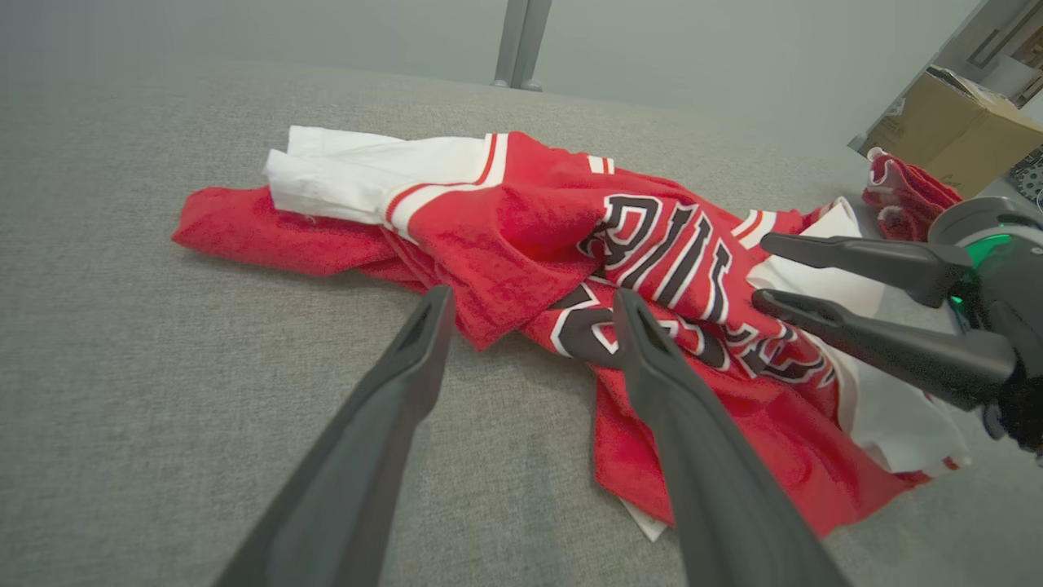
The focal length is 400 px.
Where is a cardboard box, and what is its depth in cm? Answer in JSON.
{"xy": [953, 131], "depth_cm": 81.4}
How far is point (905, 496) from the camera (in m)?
0.180
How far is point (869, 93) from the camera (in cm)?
83.5
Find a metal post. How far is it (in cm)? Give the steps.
Location: (513, 38)
Opposite edges: (500, 40), (540, 45)
Size in pixels = √((540 − 500)² + (45 − 40)²) = 40 px
True size ≈ 6.1 cm
Distance = focal length × true size ÷ size in pixels = 400 × 6.1 ÷ 40 = 61.0 cm
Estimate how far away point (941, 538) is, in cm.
17.4
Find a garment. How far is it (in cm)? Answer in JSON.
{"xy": [505, 237], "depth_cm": 15.1}
